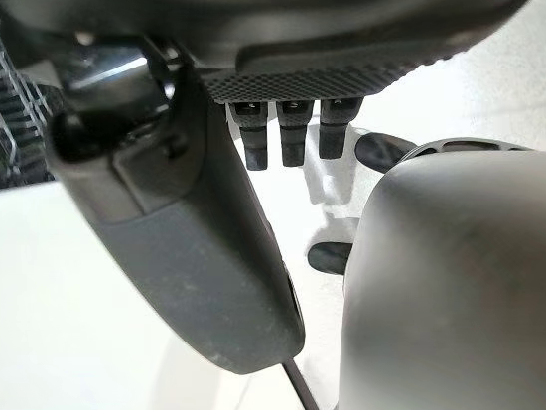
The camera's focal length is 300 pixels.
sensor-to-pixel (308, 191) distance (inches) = 24.6
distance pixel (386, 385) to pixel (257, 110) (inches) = 4.8
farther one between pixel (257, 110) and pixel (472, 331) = pixel (257, 110)
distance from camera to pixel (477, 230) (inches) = 3.6
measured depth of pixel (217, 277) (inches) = 2.4
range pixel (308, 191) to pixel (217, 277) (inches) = 22.6
